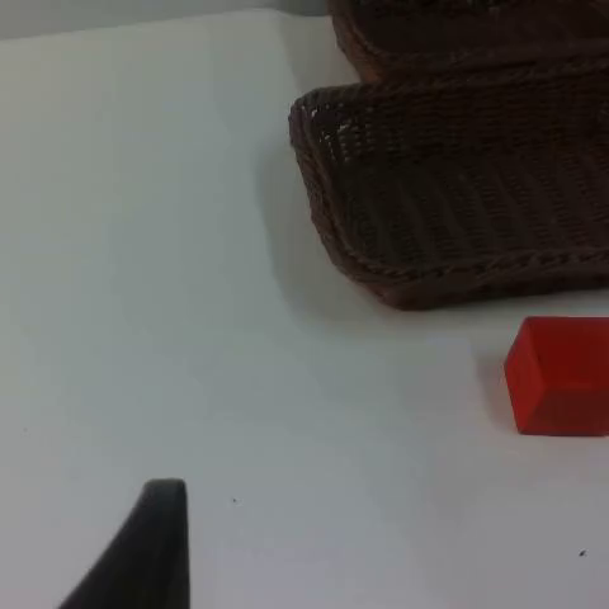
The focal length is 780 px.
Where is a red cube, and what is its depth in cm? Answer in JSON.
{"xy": [558, 377], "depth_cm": 41.1}
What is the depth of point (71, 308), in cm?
51.8
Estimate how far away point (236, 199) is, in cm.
58.1
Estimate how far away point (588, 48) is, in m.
0.567
